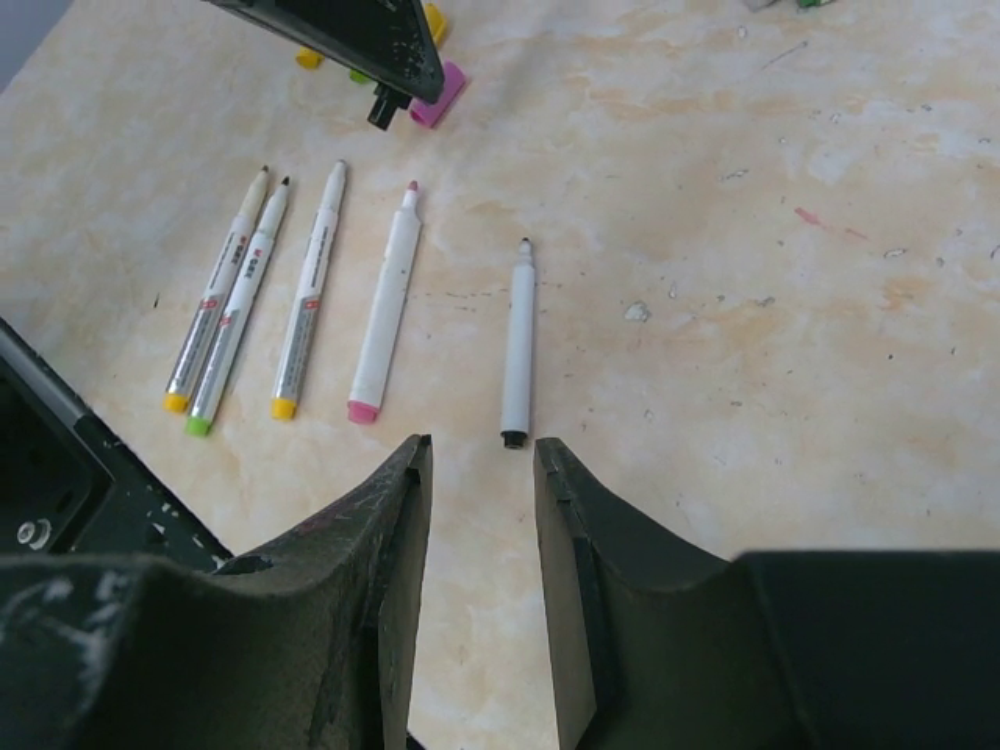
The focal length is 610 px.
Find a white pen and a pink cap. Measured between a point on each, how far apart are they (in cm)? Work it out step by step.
White pen: at (241, 300), depth ≈ 28.3 cm
Pink cap: at (360, 413), depth ≈ 24.0 cm
Difference across the image ≈ 8.2 cm
Depth difference = 28.3 - 24.0 = 4.3 cm
Total distance = sqrt(difference across the image^2 + depth difference^2) = sqrt(8.2^2 + 4.3^2) = 9.3 cm
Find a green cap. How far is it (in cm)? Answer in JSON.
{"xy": [199, 425], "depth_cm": 26.8}
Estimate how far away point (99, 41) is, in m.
0.425
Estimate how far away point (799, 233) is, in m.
0.213
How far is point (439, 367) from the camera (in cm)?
24.4
